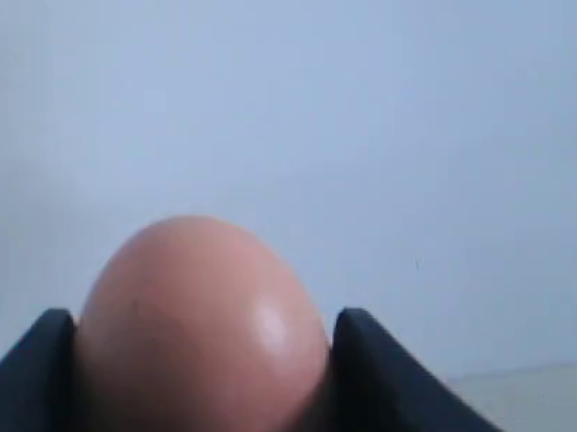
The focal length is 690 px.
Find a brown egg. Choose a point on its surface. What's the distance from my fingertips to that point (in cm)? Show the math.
Where the fingertips would meet: pixel (205, 357), depth ≈ 12.0 cm
Brown egg: pixel (203, 346), depth ≈ 9.6 cm
Forward = object depth - fingertip depth = 9.6 - 12.0 = -2.4 cm
Right of the fingertips ≈ 0.0 cm
Down from the fingertips ≈ -0.8 cm
Total distance = sqrt(forward^2 + right^2 + down^2) = sqrt((-2.4)^2 + 0.0^2 + (-0.8)^2) = 2.5 cm
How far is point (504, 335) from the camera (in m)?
0.552
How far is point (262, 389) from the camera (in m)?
0.095
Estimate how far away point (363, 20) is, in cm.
49.8
